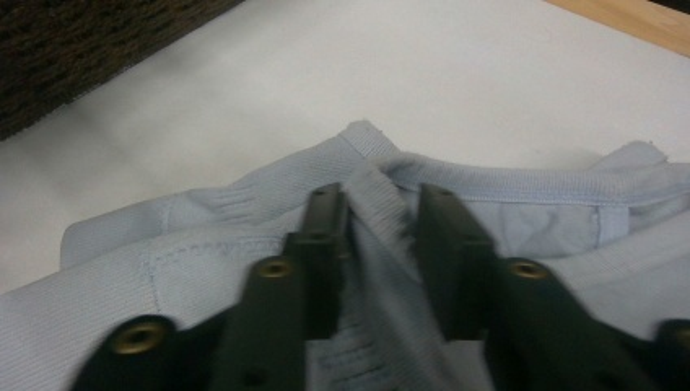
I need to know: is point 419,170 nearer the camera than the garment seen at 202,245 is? nope
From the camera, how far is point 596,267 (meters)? 0.172 m
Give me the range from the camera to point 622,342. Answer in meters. 0.061 m
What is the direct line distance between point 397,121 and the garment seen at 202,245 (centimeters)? 14.6 cm
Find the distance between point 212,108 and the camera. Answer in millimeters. 234 mm
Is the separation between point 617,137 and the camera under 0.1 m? nope
